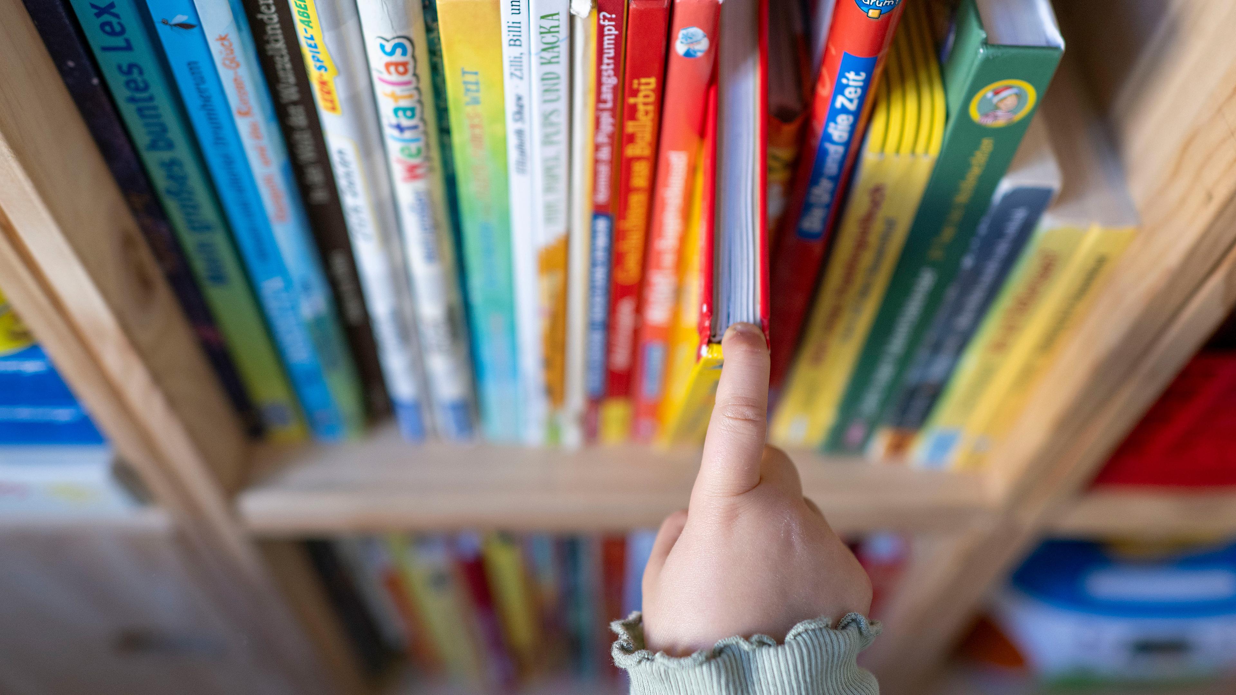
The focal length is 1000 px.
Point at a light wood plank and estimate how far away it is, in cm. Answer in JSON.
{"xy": [560, 487], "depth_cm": 50.2}
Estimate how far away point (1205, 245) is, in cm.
37.3
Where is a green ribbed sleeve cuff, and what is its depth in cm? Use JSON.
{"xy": [753, 662], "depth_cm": 32.2}
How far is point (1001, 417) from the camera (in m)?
0.482
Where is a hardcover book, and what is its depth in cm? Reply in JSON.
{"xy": [974, 286], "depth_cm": 42.5}
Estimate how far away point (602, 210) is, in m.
0.395
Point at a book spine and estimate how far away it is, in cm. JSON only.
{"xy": [940, 230], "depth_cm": 40.3}
